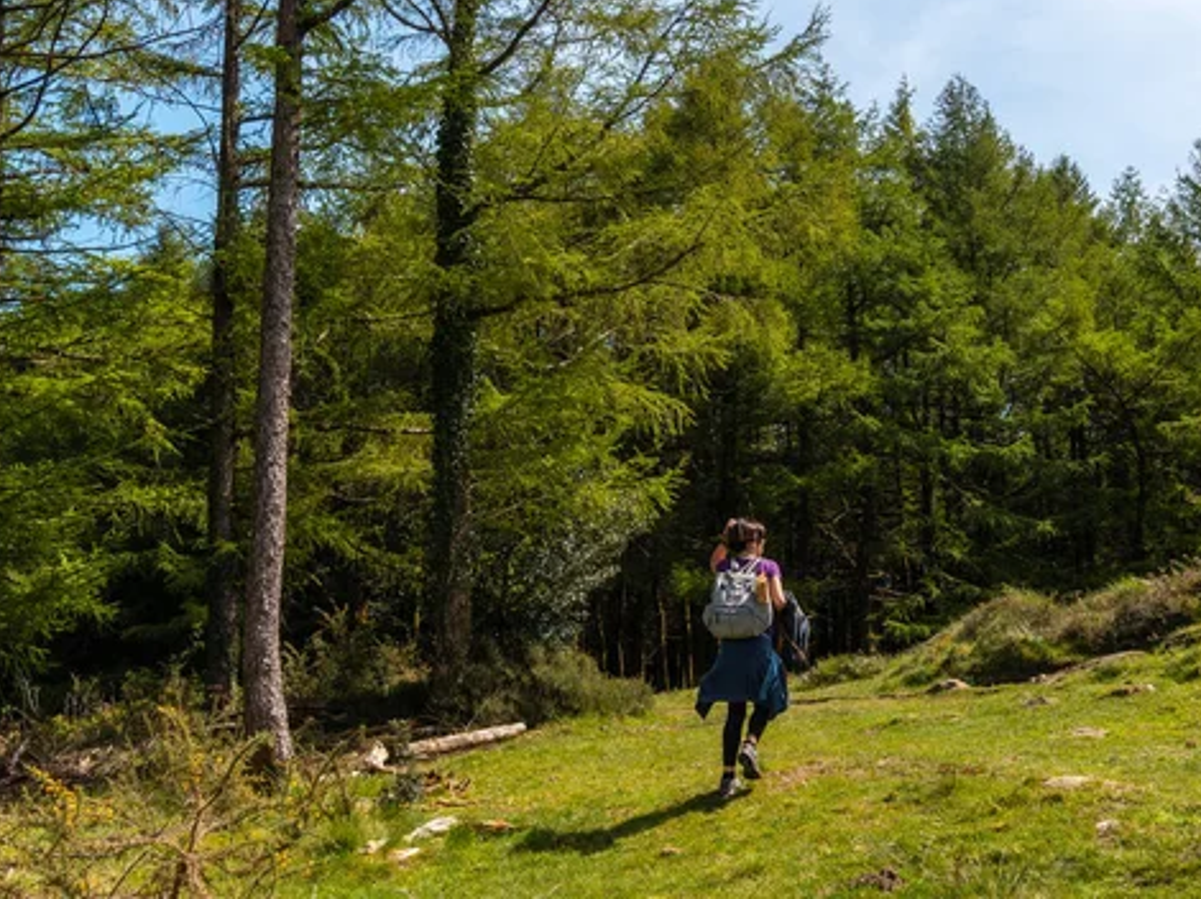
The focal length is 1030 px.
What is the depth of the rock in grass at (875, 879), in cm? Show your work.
Edges: (858, 877), (901, 884)
True span ≈ 15.9 cm
Span in the image = √((901 − 858)² + (884 − 877)²) = 44 px
Distance = focal length × true span ÷ span in the image = 1030 × 15.9 ÷ 44 = 372.2 cm
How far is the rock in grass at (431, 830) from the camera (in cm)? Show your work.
Edges: (403, 837), (458, 823)
True span ≈ 30.5 cm
Span in the image = √((458 − 403)² + (837 − 823)²) = 57 px
Distance = focal length × true span ÷ span in the image = 1030 × 30.5 ÷ 57 = 551.1 cm
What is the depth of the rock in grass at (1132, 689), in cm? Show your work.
Edges: (1110, 690), (1156, 690)
True span ≈ 39.6 cm
Span in the image = 1156 − 1110 = 46 px
Distance = focal length × true span ÷ span in the image = 1030 × 39.6 ÷ 46 = 886.7 cm
